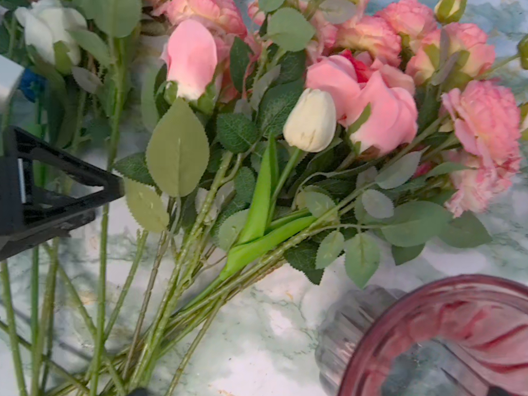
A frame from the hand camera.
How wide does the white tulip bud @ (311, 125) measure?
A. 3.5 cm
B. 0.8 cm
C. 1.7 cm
A.
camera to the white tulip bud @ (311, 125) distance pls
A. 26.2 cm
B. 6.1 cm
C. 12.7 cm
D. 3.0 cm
A.
